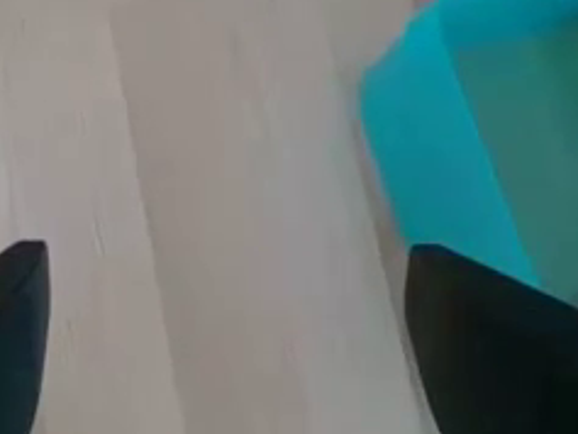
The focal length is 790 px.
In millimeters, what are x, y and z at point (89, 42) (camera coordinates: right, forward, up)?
(-75, 285, 65)

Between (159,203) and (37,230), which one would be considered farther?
(159,203)

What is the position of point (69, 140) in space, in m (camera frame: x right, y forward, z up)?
(-0.079, 0.275, 0.027)

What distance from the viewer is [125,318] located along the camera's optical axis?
273 mm

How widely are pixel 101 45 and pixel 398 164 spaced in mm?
123

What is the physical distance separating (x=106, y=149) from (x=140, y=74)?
0.034 metres

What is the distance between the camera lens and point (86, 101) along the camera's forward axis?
0.922ft

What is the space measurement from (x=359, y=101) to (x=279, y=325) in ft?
0.325

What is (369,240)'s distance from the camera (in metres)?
0.324

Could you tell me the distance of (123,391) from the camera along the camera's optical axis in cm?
26.8

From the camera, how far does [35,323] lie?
0.093m

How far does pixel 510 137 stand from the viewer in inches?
14.37

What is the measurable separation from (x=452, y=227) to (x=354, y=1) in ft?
0.367

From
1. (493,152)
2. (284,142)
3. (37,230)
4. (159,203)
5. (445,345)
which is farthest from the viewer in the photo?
(493,152)

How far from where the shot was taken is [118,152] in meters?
0.283

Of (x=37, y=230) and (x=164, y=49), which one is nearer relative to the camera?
(x=37, y=230)

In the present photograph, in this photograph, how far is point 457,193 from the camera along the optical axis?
0.287 meters

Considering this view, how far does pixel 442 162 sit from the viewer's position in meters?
0.289

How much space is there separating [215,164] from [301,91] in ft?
0.166

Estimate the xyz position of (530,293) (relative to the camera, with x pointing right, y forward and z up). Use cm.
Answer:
(2.6, 9.4, -0.8)

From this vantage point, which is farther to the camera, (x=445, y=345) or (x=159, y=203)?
(x=159, y=203)

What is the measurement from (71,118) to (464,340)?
21.2 centimetres

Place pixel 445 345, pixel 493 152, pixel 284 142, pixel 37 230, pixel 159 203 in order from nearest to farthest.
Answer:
pixel 445 345 → pixel 37 230 → pixel 159 203 → pixel 284 142 → pixel 493 152
